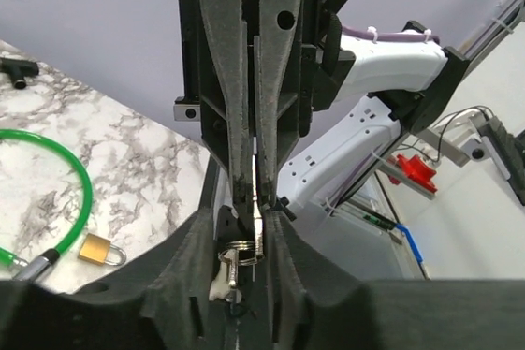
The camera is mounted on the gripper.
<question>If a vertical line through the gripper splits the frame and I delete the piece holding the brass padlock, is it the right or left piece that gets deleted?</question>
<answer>Left</answer>
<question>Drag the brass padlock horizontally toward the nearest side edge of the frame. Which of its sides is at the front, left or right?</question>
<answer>Left</answer>
